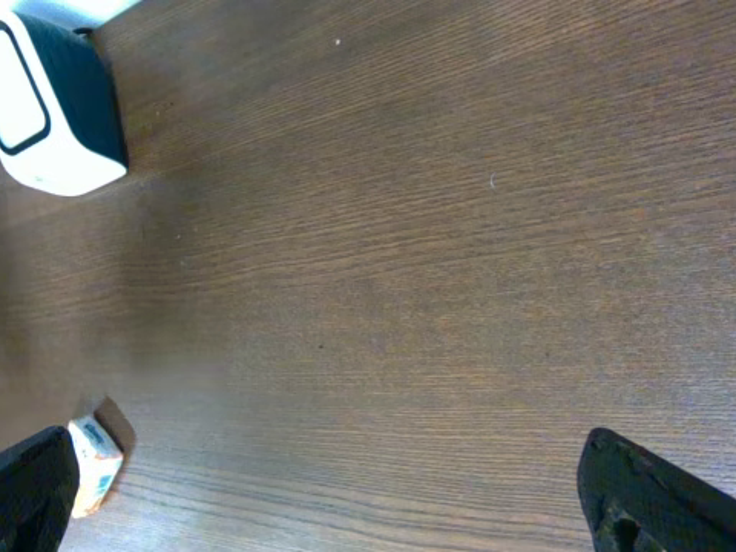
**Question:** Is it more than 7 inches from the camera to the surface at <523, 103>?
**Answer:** Yes

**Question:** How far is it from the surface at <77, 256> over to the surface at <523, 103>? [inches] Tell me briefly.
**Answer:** Best guess: 15.6 inches.

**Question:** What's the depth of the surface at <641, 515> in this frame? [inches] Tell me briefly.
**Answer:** Looks like 3.2 inches.

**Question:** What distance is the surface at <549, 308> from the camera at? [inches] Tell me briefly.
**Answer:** Roughly 10.8 inches.

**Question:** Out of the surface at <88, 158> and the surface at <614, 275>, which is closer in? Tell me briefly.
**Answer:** The surface at <614, 275>, by the look of it.

